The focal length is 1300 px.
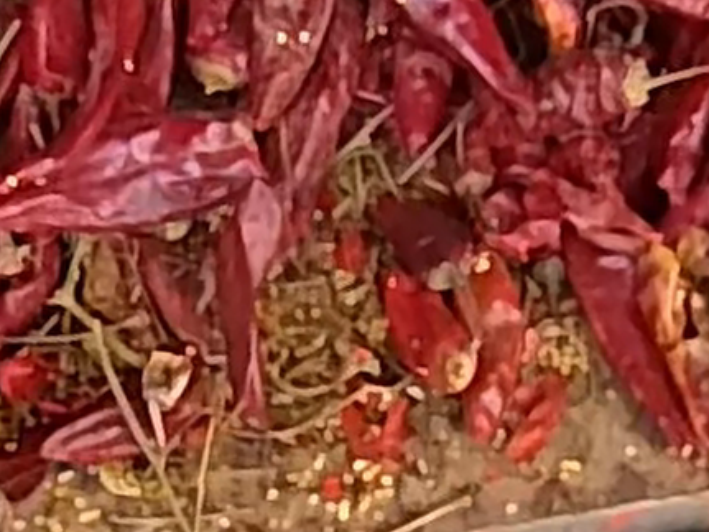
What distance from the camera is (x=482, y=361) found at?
0.468 metres

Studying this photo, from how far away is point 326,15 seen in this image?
0.506 m

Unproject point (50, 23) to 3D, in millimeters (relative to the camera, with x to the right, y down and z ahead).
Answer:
(-116, -92, 495)

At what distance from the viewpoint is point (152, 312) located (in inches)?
19.09

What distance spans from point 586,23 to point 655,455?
175mm

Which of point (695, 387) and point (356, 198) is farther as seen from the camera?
point (356, 198)

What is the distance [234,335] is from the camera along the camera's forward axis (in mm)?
467

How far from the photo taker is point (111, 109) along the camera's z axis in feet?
1.570

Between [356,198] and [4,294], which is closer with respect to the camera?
[4,294]

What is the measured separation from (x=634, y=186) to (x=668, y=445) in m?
0.104

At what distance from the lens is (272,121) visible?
1.686ft

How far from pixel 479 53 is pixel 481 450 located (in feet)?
0.488

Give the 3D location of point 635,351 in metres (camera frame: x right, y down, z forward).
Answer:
(0.102, 0.031, 0.477)

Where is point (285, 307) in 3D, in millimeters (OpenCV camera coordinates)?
(-27, 16, 500)

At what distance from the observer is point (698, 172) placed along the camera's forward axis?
482mm

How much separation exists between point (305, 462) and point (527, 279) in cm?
11.2

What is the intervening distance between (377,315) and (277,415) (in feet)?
0.188

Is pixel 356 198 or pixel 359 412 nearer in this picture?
pixel 359 412

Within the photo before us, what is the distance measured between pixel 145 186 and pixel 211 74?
0.059 meters

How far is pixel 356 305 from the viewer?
1.640 ft

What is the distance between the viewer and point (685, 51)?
0.497 meters
